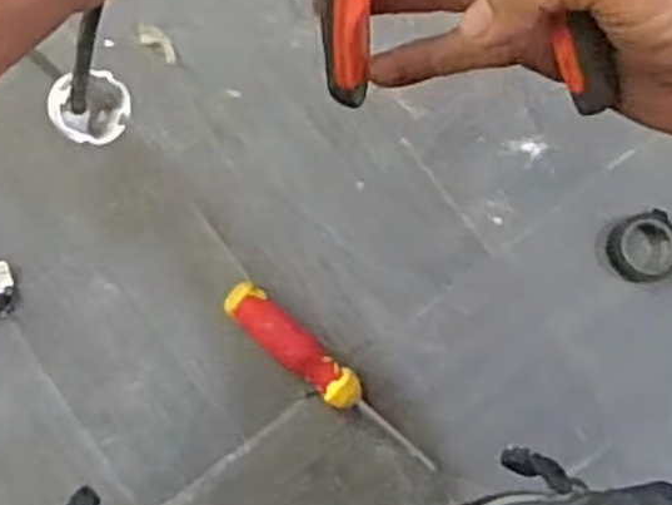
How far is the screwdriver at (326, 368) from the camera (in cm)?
66.3
